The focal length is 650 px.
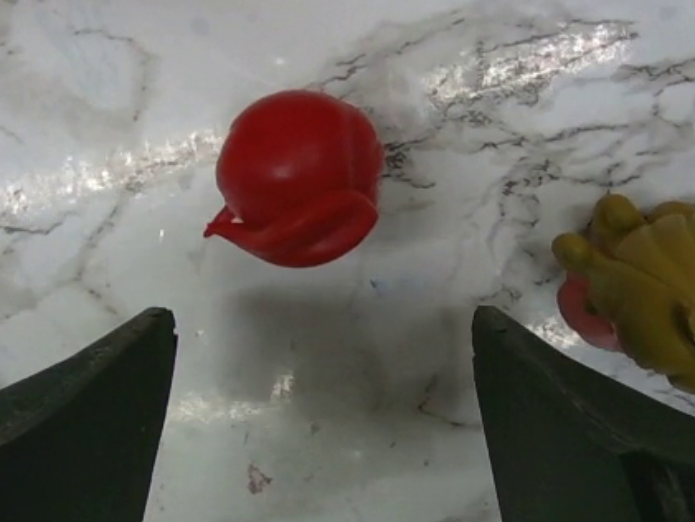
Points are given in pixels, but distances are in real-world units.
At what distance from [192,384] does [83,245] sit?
0.049 m

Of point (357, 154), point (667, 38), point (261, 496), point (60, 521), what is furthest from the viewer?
point (261, 496)

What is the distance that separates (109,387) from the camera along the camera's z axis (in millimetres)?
111

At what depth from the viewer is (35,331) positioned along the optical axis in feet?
0.599

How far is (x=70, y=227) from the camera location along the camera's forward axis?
0.177 meters

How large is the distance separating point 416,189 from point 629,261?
0.058 m

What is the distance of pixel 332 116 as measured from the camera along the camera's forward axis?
0.414 ft

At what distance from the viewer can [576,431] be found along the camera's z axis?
84 millimetres

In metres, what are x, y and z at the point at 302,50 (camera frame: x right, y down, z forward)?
(-0.012, -0.054, 0.166)

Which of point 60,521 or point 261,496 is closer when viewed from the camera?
point 60,521

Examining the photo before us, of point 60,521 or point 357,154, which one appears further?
point 357,154

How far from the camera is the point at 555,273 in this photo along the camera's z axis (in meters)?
0.168

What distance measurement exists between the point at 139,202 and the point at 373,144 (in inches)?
2.97

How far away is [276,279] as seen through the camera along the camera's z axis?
17.4 cm

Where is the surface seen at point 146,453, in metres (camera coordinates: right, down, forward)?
(-0.040, 0.038, 0.130)

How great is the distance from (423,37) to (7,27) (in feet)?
0.366

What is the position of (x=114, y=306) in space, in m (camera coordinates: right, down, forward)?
(-0.064, 0.012, 0.179)

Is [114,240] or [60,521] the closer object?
[60,521]

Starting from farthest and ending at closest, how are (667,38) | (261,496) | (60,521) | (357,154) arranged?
(261,496), (667,38), (357,154), (60,521)

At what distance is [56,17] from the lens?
0.558ft

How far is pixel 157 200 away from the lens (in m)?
0.174

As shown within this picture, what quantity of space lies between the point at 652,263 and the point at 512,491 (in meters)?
0.050

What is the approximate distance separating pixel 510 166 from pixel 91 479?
0.119 metres
